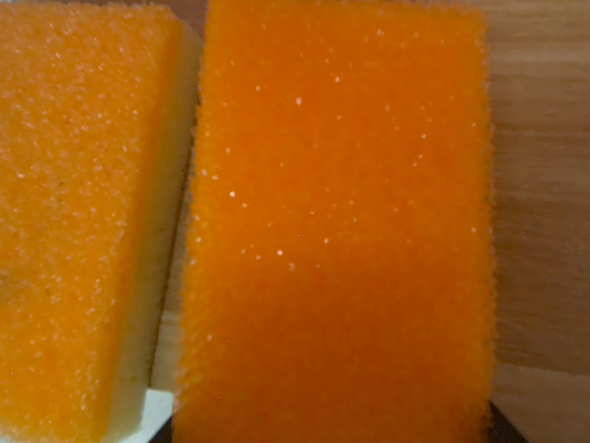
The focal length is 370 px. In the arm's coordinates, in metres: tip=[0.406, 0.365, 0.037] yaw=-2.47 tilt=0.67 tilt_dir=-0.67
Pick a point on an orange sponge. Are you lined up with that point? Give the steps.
Orange sponge: at (337, 243)
Where the gripper would land if lowered straight down: (331, 399)
Offset right in the image ≈ 0.008 m
Offset up in the image ≈ 0.039 m
Image right, in the arm's axes = (cos(yaw), sin(yaw)) = (cos(-2.47), sin(-2.47)) = (-0.783, -0.622)
Image up, in the arm's axes = (-sin(yaw), cos(yaw)) = (0.622, -0.783)
Move = offset right × image right + offset up × image up = 0.008 × (-0.783, -0.622) + 0.039 × (0.622, -0.783) = (0.018, -0.036) m
Target = tip + move = (0.406, 0.365) + (0.018, -0.036) = (0.424, 0.329) m
Length of the move = √(0.018² + (-0.036)²) = 0.040 m
Lined up (within 0.02 m)? 0.040 ≥ 0.02, so no
